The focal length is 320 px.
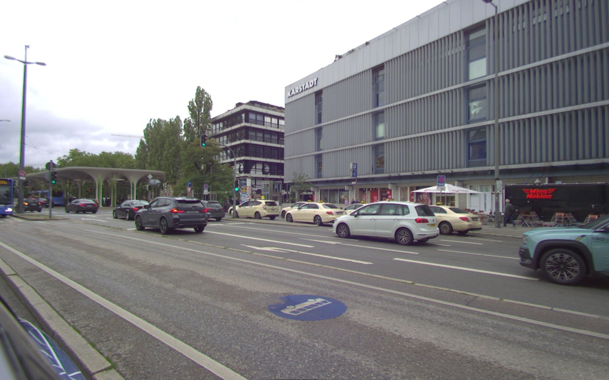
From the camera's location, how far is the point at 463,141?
98.3ft

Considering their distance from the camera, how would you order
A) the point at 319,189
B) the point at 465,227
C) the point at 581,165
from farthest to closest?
the point at 319,189, the point at 581,165, the point at 465,227

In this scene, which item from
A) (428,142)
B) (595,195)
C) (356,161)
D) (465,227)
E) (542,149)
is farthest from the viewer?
(356,161)

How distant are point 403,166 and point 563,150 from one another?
14501 mm

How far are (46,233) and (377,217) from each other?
13438 millimetres

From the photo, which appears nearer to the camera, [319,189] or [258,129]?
[319,189]

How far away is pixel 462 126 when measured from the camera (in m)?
29.8

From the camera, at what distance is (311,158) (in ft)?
159

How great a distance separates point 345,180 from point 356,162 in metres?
2.88

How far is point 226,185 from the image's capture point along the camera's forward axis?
128 ft

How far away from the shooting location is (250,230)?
17.0 m

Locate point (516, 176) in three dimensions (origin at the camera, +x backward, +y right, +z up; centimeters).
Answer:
(-2692, 1842, 103)

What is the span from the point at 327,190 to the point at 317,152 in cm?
588

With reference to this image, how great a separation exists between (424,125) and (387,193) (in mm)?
9197

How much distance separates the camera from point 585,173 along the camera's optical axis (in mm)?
23357

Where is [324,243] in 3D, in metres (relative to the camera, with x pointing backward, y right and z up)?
(-11.76, 0.93, -1.96)

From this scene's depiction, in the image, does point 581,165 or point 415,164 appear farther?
point 415,164

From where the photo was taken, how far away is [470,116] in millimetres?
30080

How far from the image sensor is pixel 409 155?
35.3 meters

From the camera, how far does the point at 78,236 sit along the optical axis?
1203 cm

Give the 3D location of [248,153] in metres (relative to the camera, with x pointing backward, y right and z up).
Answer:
(-69.46, -11.26, 7.58)

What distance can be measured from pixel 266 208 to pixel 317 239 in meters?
11.8

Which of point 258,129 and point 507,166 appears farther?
point 258,129
